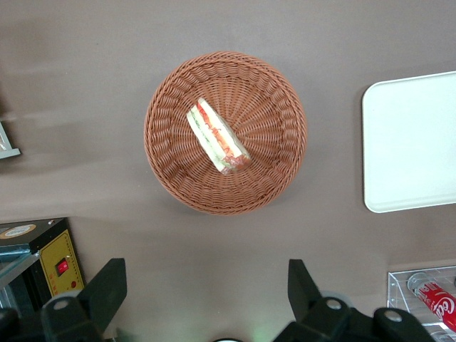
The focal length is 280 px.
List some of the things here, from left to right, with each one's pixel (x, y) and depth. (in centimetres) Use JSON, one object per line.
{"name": "black and yellow machine", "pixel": [39, 261], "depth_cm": 50.0}
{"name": "wrapped sandwich", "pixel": [226, 152], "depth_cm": 43.4}
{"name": "brown wicker basket", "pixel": [265, 112], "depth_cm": 52.1}
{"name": "clear plastic bin", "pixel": [399, 296], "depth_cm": 63.8}
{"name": "white tray", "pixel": [409, 125], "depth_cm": 54.1}
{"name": "red coca-cola bottle", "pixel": [440, 302], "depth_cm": 53.8}

